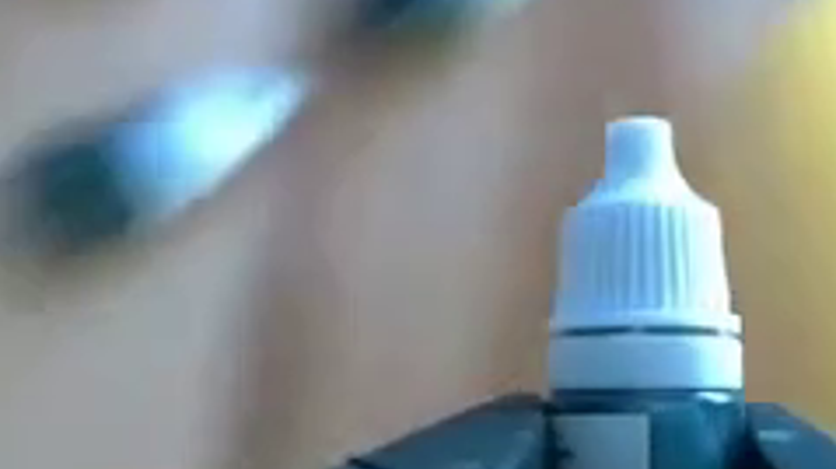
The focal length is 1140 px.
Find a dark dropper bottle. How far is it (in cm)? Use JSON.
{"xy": [648, 407], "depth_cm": 9.4}
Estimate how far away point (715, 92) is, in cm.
24.1
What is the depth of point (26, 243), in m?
0.190
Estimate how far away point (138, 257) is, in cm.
19.5
